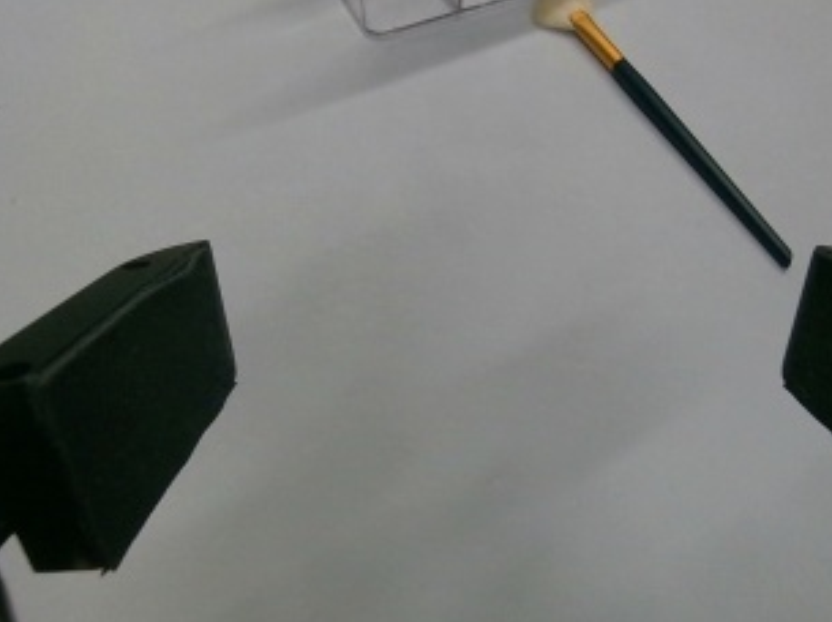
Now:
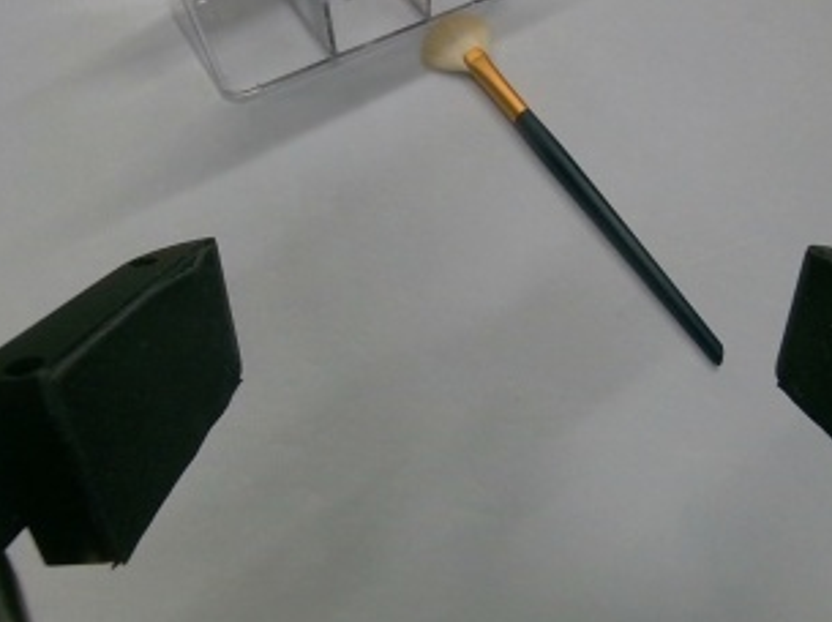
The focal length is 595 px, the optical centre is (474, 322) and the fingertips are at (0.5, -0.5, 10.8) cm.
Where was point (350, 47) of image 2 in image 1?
[473, 4]
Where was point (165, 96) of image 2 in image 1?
[317, 32]
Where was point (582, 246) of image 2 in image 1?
[670, 178]
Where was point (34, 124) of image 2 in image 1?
[210, 46]
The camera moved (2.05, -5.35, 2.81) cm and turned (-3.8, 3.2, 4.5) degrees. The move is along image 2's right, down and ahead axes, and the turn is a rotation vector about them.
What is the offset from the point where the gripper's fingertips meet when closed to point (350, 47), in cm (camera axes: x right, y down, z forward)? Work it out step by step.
In image 1: (473, 4)
Lens distortion: small
Without the rotation = (473, 4) rotated by (3.8, -3.2, -4.5) degrees = (411, -47)
Shift in y = -47 - 47 = -94 px
Pixels from centre = -47 - 322 = -369 px
Depth = (focal length * move down - pixels from centre * move ahead) / shift = (595 * (-5.35) - (-369) * 2.81) / (-94) = (-3183.25 - (-1036.89)) / (-94) = -2146.36 / (-94) = 22.8 cm
Right of the camera = (x - centre x) * depth / focal length = (350 - 474) * 22.8 / 595 = -4.8 cm
Down from the camera = (y - centre y) * depth / focal length = (47 - 322) * 22.8 / 595 = -10.5 cm
Offset = (right, down, depth) - fingertips = (-4.8, -10.5, 22.8) - (0.5, -0.5, 10.8) = (-5.3, -10.0, 12.0) cm
Between the fingers? no
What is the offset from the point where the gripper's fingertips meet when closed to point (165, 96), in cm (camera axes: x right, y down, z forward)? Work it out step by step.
In image 1: (317, 32)
Lens distortion: small
Without the rotation = (317, 32) rotated by (3.8, -3.2, -4.5) degrees = (249, -9)
Shift in y = -9 - 96 = -105 px
Pixels from centre = -9 - 322 = -331 px
Depth = (focal length * move down - pixels from centre * move ahead) / shift = (595 * (-5.35) - (-331) * 2.81) / (-105) = (-3183.25 - (-930.11)) / (-105) = -2253.14 / (-105) = 21.5 cm
Right of the camera ≈ -11.4 cm
Down from the camera ≈ -8.2 cm
Offset = (right, down, depth) - fingertips = (-11.4, -8.2, 21.5) - (0.5, -0.5, 10.8) = (-11.9, -7.7, 10.7) cm
Between the fingers? no
